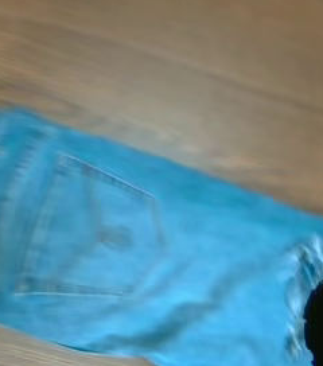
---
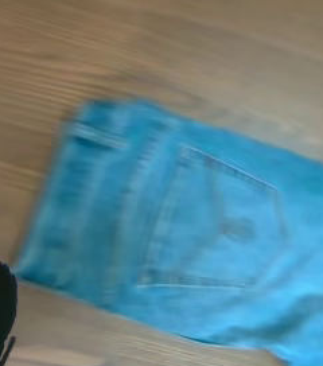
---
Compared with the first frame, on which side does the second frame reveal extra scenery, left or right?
left
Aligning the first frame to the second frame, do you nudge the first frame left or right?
right
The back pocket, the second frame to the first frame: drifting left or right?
left
